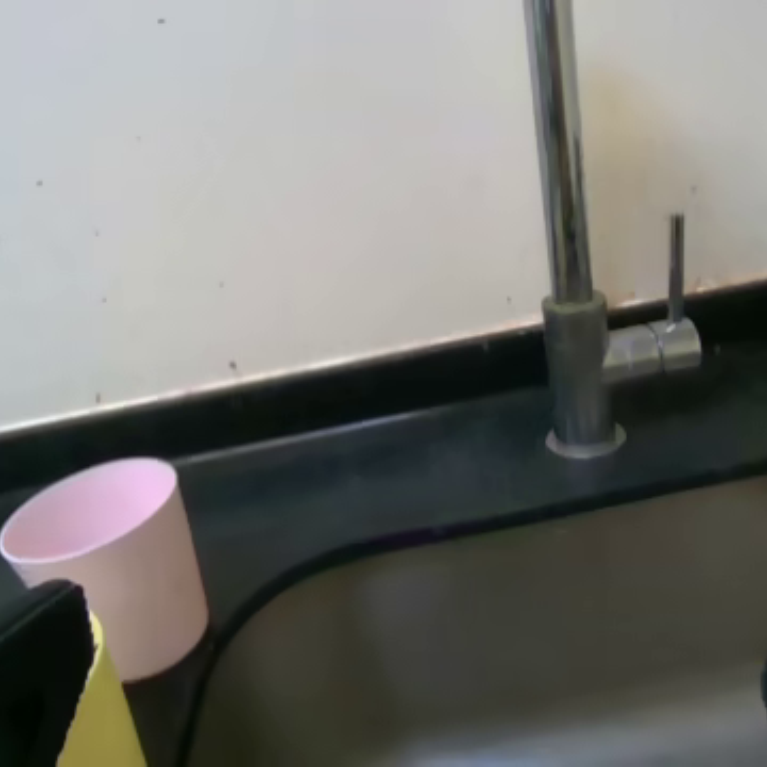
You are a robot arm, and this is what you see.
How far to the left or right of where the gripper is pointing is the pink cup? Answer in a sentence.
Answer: I'd say 12.9cm to the left.
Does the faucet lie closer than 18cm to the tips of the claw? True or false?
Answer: False.
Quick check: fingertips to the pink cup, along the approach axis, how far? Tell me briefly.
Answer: Still 15.5cm.
